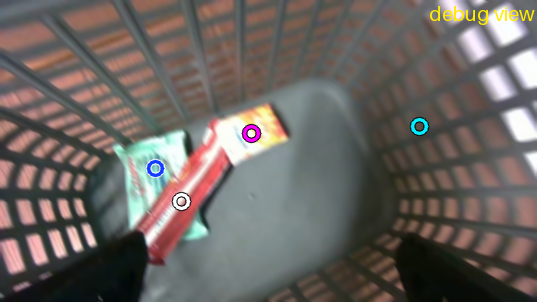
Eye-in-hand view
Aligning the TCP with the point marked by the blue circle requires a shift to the left.
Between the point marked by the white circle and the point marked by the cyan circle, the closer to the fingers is the point marked by the white circle.
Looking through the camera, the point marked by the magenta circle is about 31.6cm away.
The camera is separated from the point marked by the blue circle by 31.0cm.
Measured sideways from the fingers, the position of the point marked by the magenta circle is 2.2cm to the left.
